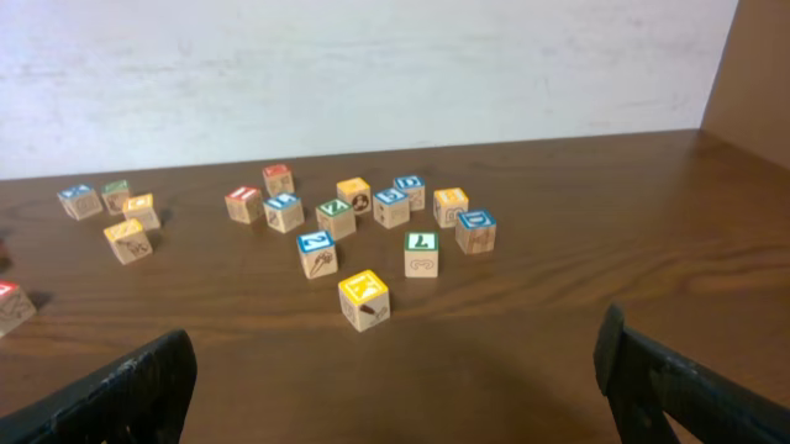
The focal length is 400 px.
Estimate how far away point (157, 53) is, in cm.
52.1
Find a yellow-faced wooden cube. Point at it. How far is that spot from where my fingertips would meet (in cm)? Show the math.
Where the fingertips would meet: at (390, 367), depth: about 9.5 cm
Yellow-faced wooden cube: at (451, 201), depth: about 42.1 cm
Ahead = object depth - fingertip depth = 42.1 - 9.5 = 32.6 cm
Right of the fingertips: about 6.3 cm
Down from the fingertips: about -5.4 cm
Total distance = sqrt(ahead^2 + right^2 + down^2) = sqrt(32.6^2 + 6.3^2 + (-5.4)^2) = 33.6 cm
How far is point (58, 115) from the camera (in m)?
0.55
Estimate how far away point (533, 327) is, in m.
0.31
